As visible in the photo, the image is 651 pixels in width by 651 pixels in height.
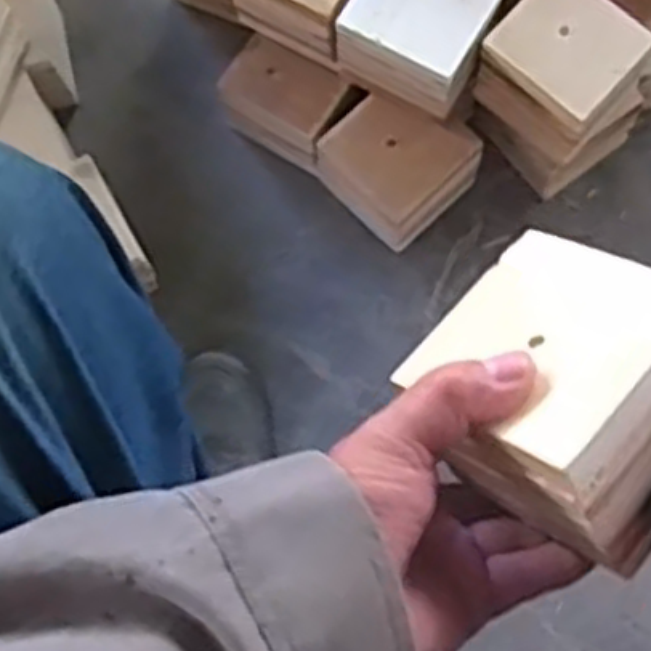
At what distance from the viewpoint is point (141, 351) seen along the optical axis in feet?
1.439

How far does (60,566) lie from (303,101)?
0.574m

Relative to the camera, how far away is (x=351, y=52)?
805 millimetres

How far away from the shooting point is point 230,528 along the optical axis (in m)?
0.362

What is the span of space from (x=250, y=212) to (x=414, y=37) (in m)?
0.211

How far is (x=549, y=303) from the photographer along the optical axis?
418mm

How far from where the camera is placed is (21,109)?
2.858ft

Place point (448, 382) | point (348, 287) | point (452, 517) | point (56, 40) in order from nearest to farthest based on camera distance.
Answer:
point (448, 382), point (452, 517), point (348, 287), point (56, 40)

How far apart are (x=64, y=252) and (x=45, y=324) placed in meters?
0.031

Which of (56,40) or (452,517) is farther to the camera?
(56,40)

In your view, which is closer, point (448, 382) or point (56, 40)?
point (448, 382)

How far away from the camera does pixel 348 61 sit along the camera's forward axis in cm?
81.6

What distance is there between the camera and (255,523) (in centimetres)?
36.4

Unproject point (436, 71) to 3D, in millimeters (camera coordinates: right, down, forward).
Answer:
(80, -182, 768)

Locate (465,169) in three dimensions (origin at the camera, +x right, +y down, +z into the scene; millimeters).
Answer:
(108, -120, 827)

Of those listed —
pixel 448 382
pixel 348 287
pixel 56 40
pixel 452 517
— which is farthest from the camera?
pixel 56 40

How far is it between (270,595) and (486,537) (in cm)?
12.0

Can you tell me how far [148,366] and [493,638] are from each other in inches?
18.54

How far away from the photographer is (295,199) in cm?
89.2

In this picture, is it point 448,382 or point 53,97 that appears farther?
point 53,97

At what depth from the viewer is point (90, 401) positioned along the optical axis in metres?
0.407

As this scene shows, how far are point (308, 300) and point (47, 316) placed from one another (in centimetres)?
46.7

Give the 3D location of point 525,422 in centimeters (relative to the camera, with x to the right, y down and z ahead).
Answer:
(7.1, 3.4, 38.0)
